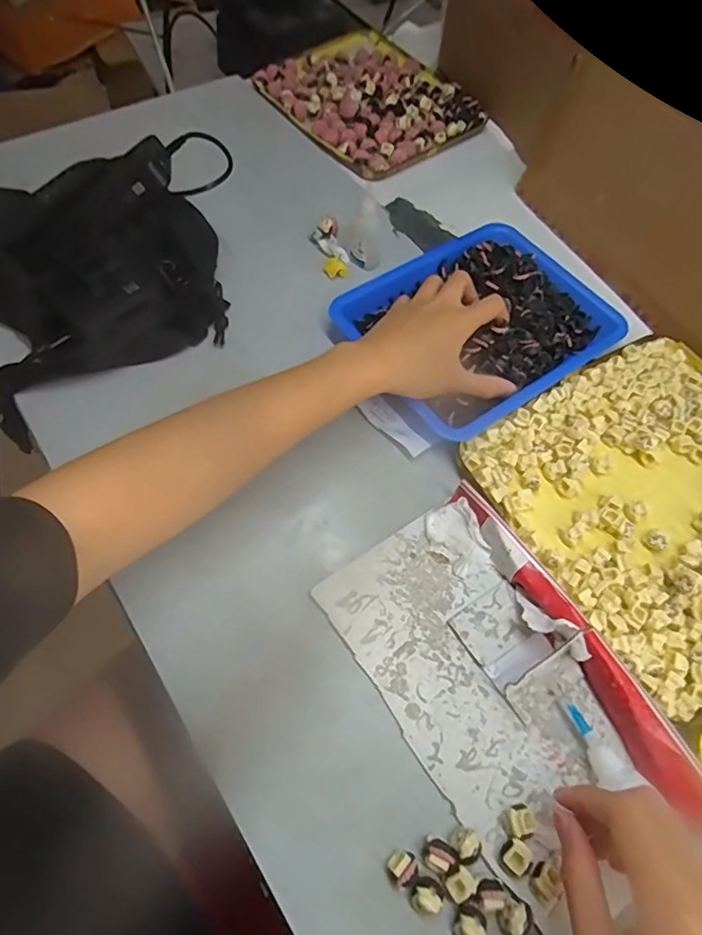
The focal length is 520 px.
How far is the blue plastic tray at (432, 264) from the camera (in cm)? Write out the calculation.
Edges: (408, 405), (590, 288)
Actual size ≈ 18.8 cm
Apparent size = √((590 − 408)² + (405 − 288)²) = 216 px
Depth = focal length × actual size ÷ apparent size = 520 × 18.8 ÷ 216 = 45.3 cm
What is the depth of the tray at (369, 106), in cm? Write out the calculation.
Edges: (252, 78), (486, 121)
Actual size ≈ 29.2 cm
Apparent size = √((486 − 252)² + (121 − 78)²) = 238 px
Depth = focal length × actual size ÷ apparent size = 520 × 29.2 ÷ 238 = 63.8 cm
